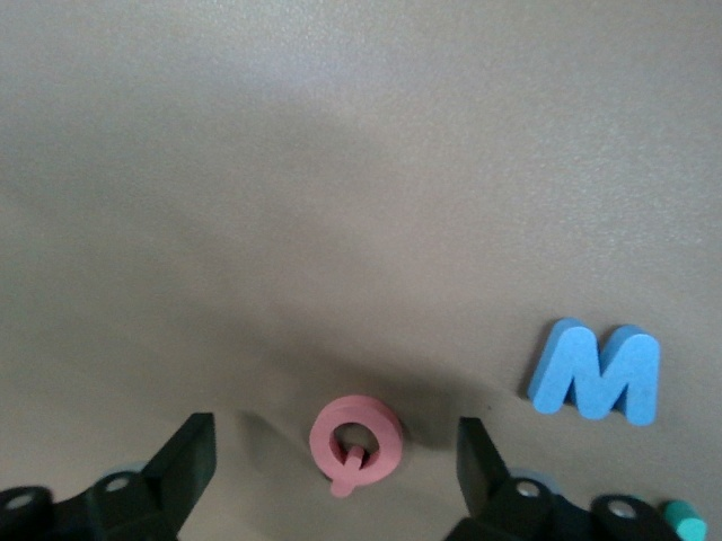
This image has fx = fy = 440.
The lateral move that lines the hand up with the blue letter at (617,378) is 91 mm to the right.
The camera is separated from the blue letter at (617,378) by 138 mm.
